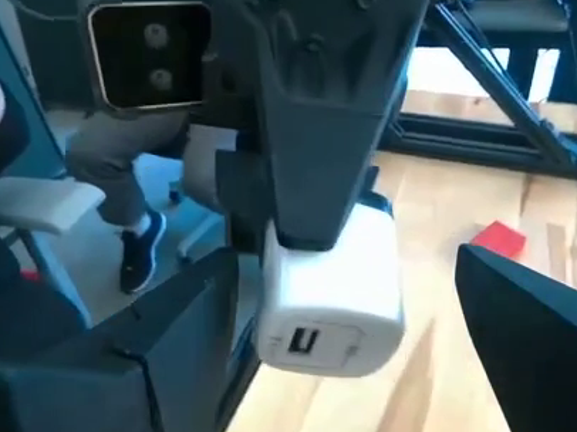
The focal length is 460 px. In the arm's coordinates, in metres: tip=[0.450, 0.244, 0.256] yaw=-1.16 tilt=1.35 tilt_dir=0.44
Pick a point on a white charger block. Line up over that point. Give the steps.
White charger block: pixel (326, 290)
Where the gripper would land: (358, 261)
Gap right in the image ~ -0.008 m
Gap up in the image ~ -0.010 m
Image right, in the arm's axes = (cos(yaw), sin(yaw)) = (cos(-1.16), sin(-1.16)) = (0.399, -0.917)
Image up, in the arm's axes = (-sin(yaw), cos(yaw)) = (0.917, 0.399)
Move = gap right * image right + gap up * image up = -0.008 * (0.399, -0.917) + (-0.010) * (0.917, 0.399) = (-0.012, 0.003) m
Goal = tip + move = (0.450, 0.244) + (-0.012, 0.003) = (0.438, 0.247) m
Distance to move = sqrt((-0.012)**2 + 0.003**2) = 0.012 m
Lined up before the move (within 0.02 m)? 0.012 < 0.02, so yes
